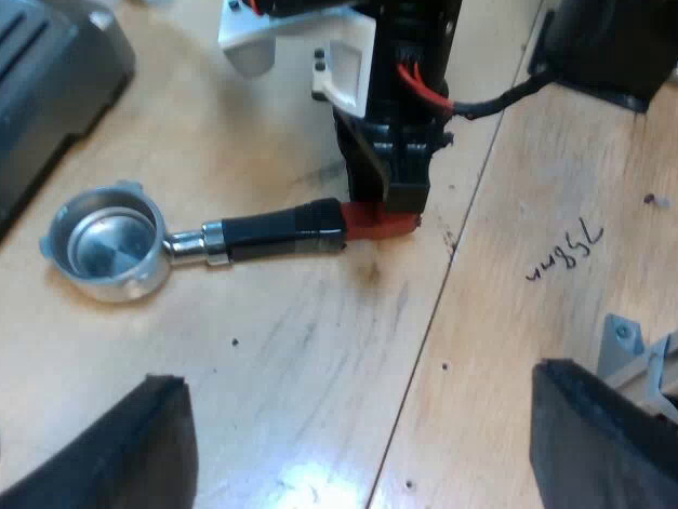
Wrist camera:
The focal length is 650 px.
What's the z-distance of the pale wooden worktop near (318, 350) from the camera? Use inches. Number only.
14.6
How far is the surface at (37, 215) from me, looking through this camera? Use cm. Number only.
39.7
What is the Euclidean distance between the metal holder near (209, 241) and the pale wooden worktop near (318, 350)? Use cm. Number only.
8.9
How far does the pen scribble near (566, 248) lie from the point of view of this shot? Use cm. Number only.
42.3
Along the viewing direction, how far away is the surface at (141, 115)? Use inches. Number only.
17.4
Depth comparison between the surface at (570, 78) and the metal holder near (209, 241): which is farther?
surface at (570, 78)
